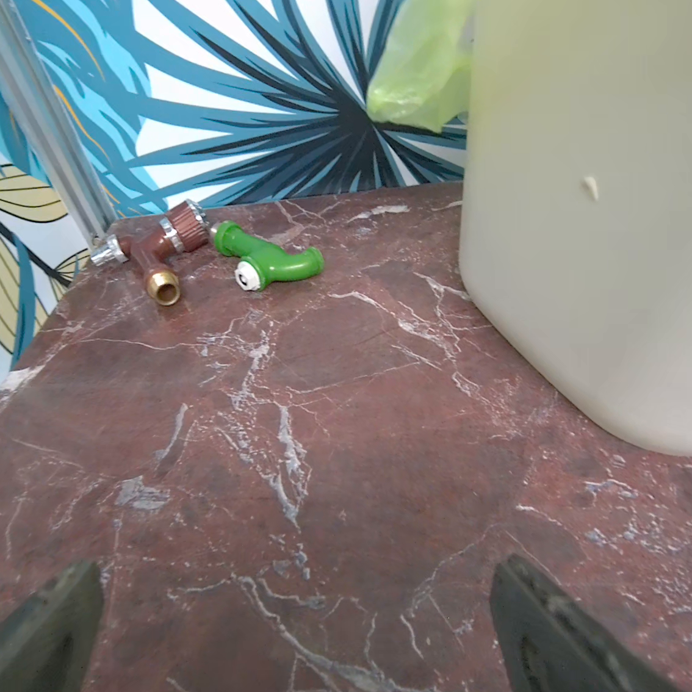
the brown valve offset left or right = 4.7 inches to the left
side offset the green fitting = 0.8 inches to the left
the green fitting camera range = 12.5 inches
